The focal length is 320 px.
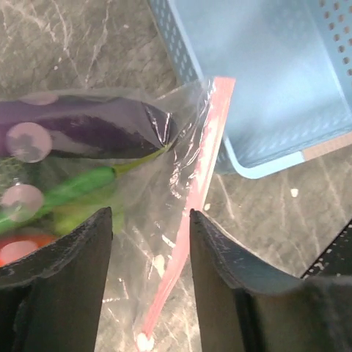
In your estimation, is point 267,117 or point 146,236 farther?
point 267,117

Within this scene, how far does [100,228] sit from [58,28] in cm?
31.3

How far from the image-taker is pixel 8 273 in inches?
2.90

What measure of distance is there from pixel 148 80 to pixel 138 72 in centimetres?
1.5

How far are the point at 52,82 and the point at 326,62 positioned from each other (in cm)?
32.9

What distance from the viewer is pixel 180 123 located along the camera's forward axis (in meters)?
0.272

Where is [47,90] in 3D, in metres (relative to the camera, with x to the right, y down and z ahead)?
(-0.141, -0.093, 0.339)

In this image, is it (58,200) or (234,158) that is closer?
(58,200)

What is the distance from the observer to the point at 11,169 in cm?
19.5

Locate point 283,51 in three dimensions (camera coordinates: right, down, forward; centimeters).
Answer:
(13.2, -15.2, 39.1)

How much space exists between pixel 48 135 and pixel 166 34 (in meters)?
0.204

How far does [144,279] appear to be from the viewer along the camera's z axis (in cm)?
33.6

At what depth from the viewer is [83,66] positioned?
349mm

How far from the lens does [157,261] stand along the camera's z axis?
340mm

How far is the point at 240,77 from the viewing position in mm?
376

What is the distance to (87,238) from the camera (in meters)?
0.102

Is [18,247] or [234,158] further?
[234,158]

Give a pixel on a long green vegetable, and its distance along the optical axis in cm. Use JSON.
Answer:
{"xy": [37, 206], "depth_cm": 20.7}
